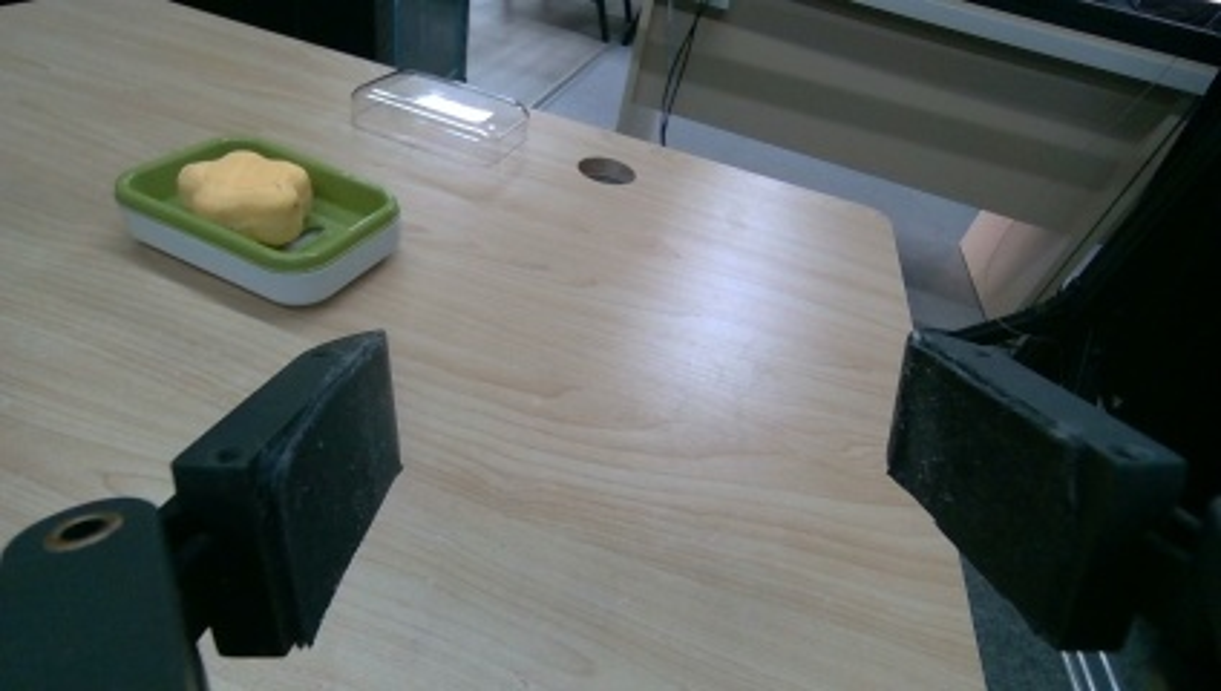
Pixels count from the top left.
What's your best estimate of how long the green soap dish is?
13.8 cm

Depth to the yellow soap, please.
32.8 cm

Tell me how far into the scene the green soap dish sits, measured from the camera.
31.2 cm

